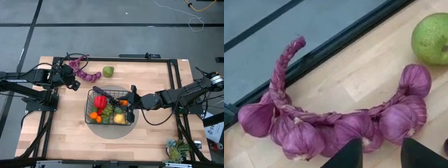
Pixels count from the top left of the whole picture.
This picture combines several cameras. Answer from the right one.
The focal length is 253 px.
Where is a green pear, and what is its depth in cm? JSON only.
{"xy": [440, 38], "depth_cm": 34.3}
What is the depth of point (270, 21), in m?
1.862
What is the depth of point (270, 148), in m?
0.384
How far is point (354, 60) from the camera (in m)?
0.429
